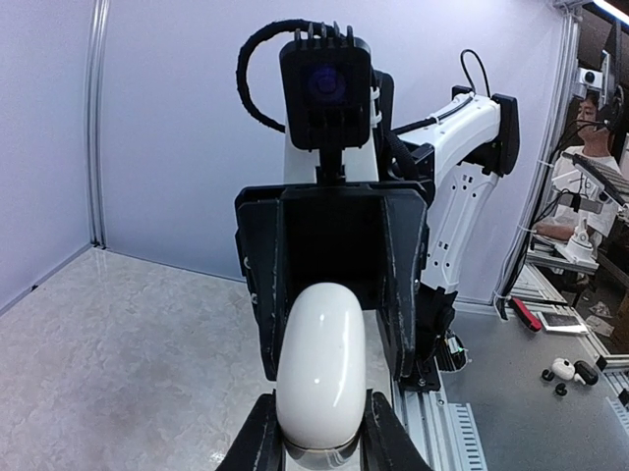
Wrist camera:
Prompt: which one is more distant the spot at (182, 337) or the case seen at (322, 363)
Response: The spot at (182, 337), I'd say.

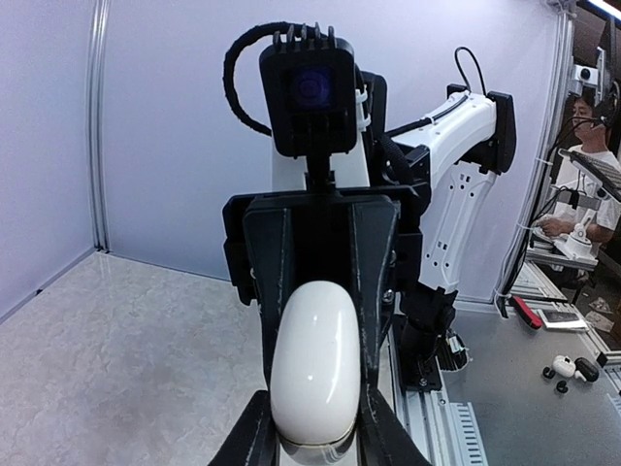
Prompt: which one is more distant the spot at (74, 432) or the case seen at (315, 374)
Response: The spot at (74, 432), I'd say.

